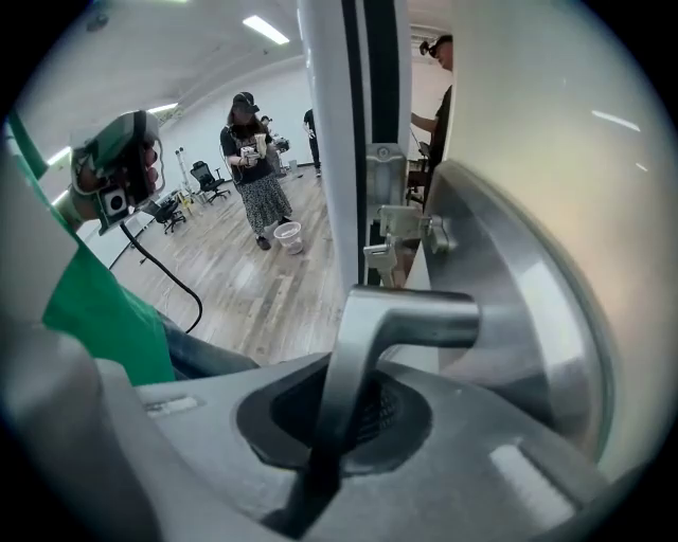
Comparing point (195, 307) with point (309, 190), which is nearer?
point (195, 307)

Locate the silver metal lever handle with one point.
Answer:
[408, 319]

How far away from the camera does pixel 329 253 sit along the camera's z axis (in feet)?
5.050

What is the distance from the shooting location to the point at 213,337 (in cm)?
106.7

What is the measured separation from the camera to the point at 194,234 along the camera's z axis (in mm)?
2243

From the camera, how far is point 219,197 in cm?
327.3

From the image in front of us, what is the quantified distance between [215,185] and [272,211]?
8.511 ft

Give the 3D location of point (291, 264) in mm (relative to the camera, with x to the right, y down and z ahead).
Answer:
(-482, -71, 1508)

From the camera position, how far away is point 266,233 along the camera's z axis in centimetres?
187.1

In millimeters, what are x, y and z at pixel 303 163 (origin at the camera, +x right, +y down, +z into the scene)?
(-939, -2651, 3447)

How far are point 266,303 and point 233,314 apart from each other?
321mm

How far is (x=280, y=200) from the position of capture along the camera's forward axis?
1.637 metres

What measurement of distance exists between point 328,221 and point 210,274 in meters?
1.543

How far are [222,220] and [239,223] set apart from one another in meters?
0.551

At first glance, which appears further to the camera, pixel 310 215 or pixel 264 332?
pixel 310 215

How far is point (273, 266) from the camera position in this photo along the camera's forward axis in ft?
4.982

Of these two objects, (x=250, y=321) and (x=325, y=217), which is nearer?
(x=250, y=321)

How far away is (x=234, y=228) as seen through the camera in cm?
211.5
